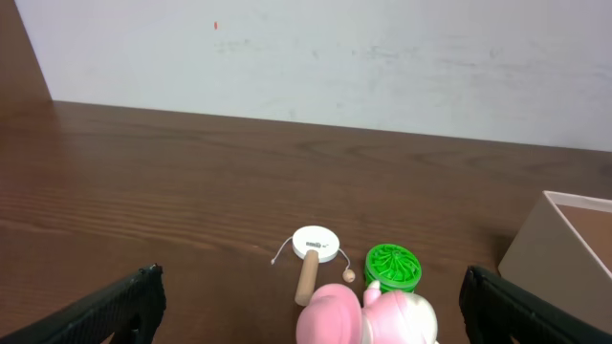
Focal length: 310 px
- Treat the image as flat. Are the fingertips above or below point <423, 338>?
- Above.
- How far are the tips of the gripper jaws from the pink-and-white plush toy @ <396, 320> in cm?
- 16.1 cm.
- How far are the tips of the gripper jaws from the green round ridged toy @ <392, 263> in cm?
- 21.9 cm.
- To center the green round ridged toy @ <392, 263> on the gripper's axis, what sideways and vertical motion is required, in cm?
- Right 8.0 cm / down 13.3 cm.
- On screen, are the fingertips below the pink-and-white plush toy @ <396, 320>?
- No.
